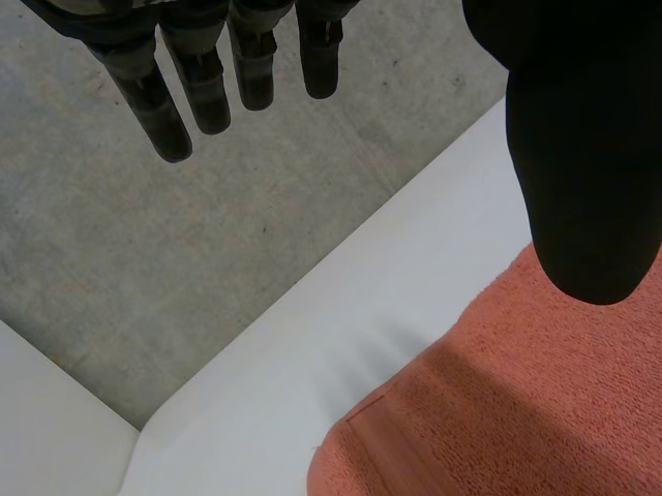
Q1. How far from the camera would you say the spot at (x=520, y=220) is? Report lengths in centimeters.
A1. 34.9 cm

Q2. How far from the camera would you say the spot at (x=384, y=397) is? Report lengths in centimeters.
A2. 29.2 cm

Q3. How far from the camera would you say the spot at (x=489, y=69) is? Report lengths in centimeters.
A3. 71.3 cm

